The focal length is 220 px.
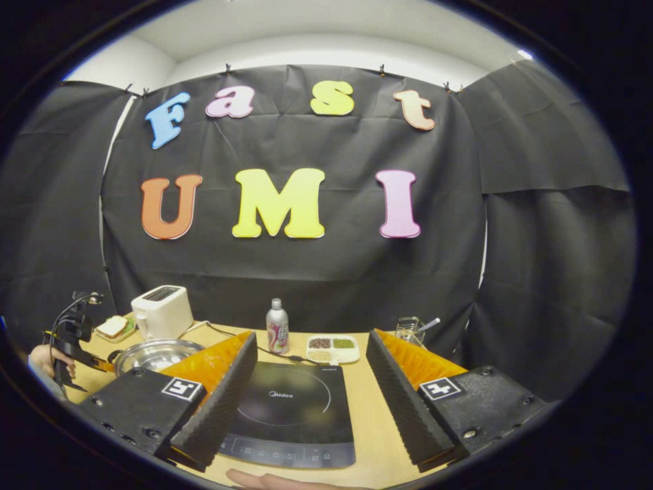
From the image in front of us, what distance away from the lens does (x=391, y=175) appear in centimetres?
83.2

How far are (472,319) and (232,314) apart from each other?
111.0 cm

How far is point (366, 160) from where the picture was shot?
2.742 feet

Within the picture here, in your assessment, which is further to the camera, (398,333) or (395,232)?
(395,232)

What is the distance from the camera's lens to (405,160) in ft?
2.737

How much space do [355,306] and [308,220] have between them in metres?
0.431

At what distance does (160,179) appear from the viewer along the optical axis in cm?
72.8

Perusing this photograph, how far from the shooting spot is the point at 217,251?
809 millimetres

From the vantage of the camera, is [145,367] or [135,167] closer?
[145,367]

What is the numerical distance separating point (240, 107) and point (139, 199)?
2.263 ft

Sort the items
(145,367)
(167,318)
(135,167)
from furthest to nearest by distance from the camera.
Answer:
(135,167), (167,318), (145,367)

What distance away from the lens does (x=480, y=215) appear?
82.4 cm

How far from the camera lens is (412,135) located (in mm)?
829

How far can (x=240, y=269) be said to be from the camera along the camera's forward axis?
0.823 meters

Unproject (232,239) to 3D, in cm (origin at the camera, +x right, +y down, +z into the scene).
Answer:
(-37.2, -2.7, 81.5)

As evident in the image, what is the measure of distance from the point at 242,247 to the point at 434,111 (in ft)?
3.933

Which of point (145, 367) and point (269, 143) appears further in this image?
point (269, 143)

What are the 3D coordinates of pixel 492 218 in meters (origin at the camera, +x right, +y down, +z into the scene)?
(0.747, -0.140, 0.763)

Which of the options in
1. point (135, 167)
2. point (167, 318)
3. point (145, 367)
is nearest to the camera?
point (145, 367)

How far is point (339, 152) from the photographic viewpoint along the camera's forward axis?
0.836 metres

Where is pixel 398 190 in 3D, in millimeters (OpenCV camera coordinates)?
(296, -251, 832)

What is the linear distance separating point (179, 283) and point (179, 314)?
23.5cm

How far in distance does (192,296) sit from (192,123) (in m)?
0.924
